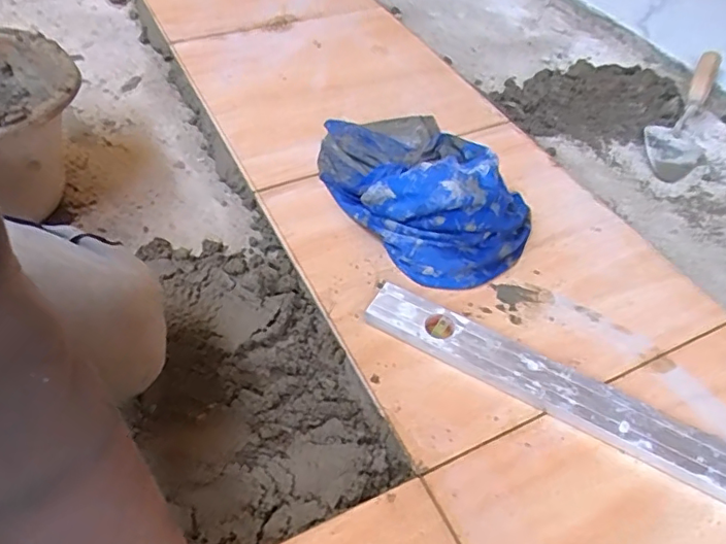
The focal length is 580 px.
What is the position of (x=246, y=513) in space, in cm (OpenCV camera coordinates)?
(-9.5, 19.8, 47.4)

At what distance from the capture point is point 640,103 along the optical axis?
91.2 centimetres

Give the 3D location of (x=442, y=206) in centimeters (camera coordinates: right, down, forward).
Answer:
(8.4, -6.9, 60.5)

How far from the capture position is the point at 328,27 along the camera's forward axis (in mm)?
1007

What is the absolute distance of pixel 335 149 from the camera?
77.4cm

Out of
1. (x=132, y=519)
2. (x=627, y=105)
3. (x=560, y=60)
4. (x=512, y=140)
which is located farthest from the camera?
(x=560, y=60)

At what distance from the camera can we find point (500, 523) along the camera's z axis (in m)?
0.462

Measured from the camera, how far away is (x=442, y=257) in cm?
61.7

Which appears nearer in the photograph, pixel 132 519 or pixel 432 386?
pixel 132 519

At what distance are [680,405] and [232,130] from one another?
0.642 metres

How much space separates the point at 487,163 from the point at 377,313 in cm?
22.3

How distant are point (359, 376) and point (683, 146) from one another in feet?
2.122

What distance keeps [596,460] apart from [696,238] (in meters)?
0.393

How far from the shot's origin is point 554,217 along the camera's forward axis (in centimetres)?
71.7

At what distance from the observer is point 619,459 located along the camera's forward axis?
0.503m

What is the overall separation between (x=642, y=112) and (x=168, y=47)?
2.550 feet

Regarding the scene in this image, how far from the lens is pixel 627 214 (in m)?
0.777

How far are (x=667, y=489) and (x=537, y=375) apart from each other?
138 millimetres

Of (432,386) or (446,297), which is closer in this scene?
(432,386)

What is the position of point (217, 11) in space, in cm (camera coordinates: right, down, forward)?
(-26.4, -47.1, 104.6)

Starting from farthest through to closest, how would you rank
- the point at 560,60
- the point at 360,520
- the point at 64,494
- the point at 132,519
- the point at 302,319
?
1. the point at 560,60
2. the point at 302,319
3. the point at 360,520
4. the point at 132,519
5. the point at 64,494

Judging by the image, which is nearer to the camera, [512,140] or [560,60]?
[512,140]

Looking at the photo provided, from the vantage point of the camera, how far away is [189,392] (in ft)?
1.786
